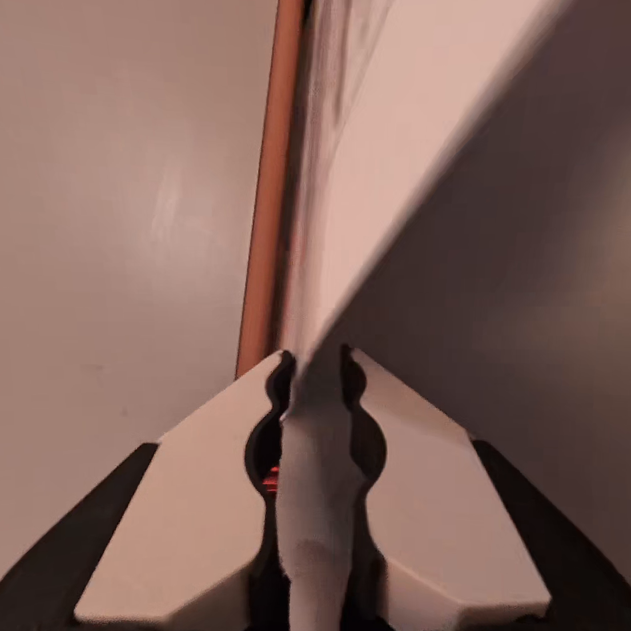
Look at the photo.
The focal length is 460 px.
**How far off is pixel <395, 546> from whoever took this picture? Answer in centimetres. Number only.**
6.7

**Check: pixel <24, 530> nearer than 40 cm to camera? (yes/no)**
yes

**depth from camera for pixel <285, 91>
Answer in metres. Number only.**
0.208

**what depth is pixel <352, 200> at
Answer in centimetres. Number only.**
10.6

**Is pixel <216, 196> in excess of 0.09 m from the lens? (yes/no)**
yes

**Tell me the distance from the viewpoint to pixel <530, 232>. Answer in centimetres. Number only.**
16.2

